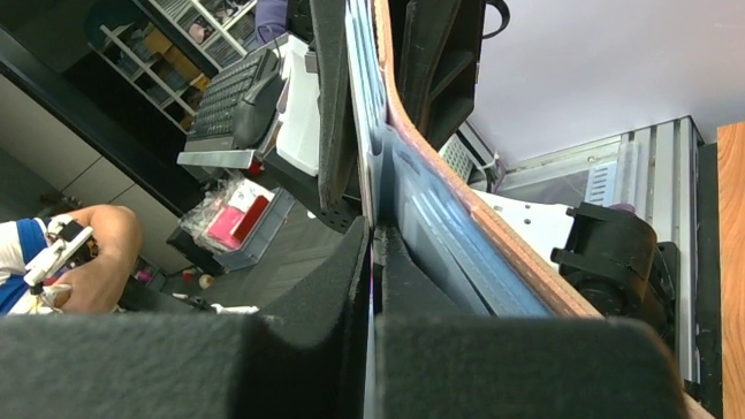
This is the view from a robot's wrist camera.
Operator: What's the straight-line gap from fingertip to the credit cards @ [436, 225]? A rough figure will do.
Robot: 4 cm
